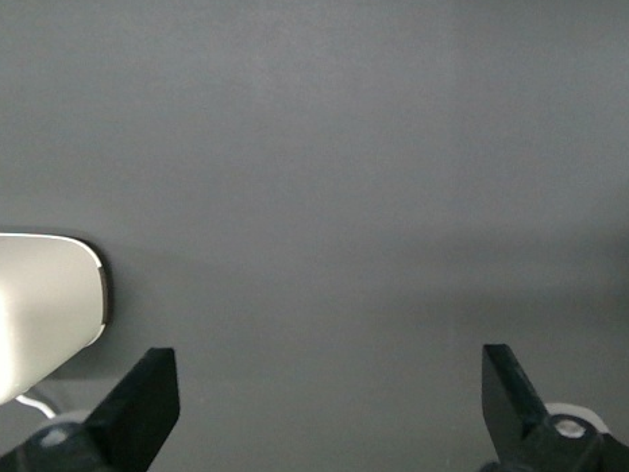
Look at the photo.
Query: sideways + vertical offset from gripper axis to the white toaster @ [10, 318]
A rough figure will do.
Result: left: 0.30 m / down: 0.08 m
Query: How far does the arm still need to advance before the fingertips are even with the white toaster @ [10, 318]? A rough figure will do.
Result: approximately 0.29 m
